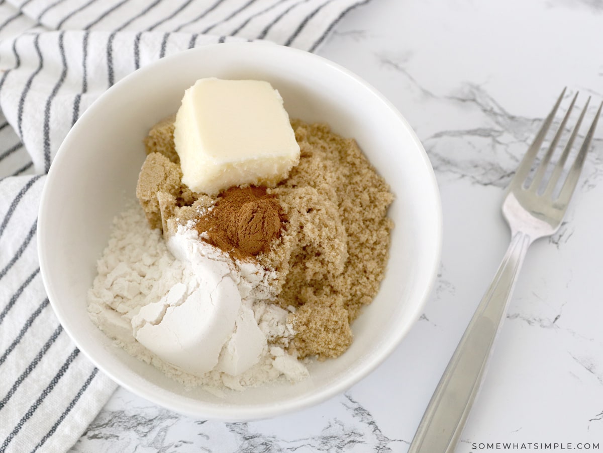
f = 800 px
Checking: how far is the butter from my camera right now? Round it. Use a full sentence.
The z-distance from the camera to the butter is 31 cm.
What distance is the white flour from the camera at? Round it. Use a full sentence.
The white flour lies at roughly 31 cm from the camera.
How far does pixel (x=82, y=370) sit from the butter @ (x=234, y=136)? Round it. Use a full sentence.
The vector from the butter @ (x=234, y=136) to pixel (x=82, y=370) has a length of 11 cm.
